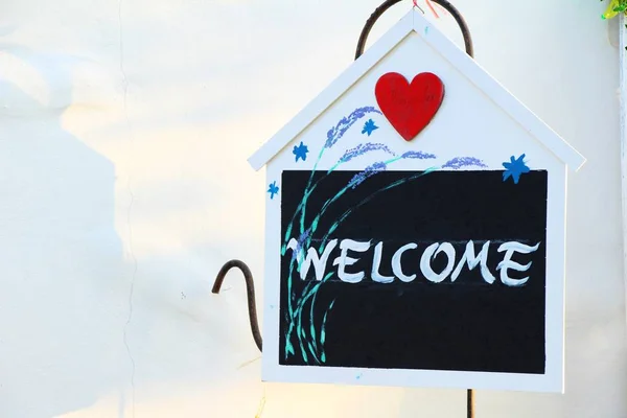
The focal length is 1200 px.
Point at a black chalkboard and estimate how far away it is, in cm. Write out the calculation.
Position in the image: (417, 302)
Edge pixels: (281, 279), (544, 269)
Apparent size = sqrt((544 - 281)^2 + (279 - 269)^2) = 263 px
Physical size ≈ 23.7 cm
Depth = focal length * physical size / apparent size = 1200 * 23.7 / 263 = 108.1 cm
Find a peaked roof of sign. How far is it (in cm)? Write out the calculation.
Position in the image: (451, 56)
Edge pixels: (263, 144), (583, 157)
Apparent size = sqrt((583 - 263)^2 + (157 - 144)^2) = 320 px
Physical size ≈ 28.5 cm
Depth = focal length * physical size / apparent size = 1200 * 28.5 / 320 = 106.9 cm
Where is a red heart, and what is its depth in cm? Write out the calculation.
Position in the image: (409, 100)
Edge pixels: (377, 102), (443, 98)
Apparent size = sqrt((443 - 377)^2 + (102 - 98)^2) = 66 px
Physical size ≈ 5.9 cm
Depth = focal length * physical size / apparent size = 1200 * 5.9 / 66 = 107.3 cm
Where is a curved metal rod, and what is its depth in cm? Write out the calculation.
Position in the image: (249, 295)
Edge pixels: (228, 261), (261, 350)
Apparent size = sqrt((261 - 228)^2 + (350 - 261)^2) = 95 px
Physical size ≈ 9.5 cm
Depth = focal length * physical size / apparent size = 1200 * 9.5 / 95 = 120.0 cm
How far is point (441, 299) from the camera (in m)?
1.08
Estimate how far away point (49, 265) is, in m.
1.40
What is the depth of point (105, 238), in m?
1.41
